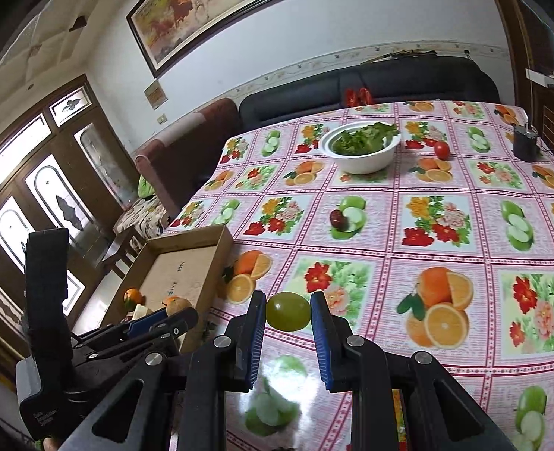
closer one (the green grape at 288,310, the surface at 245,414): the green grape at 288,310
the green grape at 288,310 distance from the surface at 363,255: 0.174m
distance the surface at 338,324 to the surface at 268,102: 1.703m
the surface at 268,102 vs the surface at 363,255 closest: the surface at 363,255
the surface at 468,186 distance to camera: 0.249m
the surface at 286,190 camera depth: 0.424m
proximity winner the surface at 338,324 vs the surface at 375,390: the surface at 375,390
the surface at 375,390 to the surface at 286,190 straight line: 0.392m
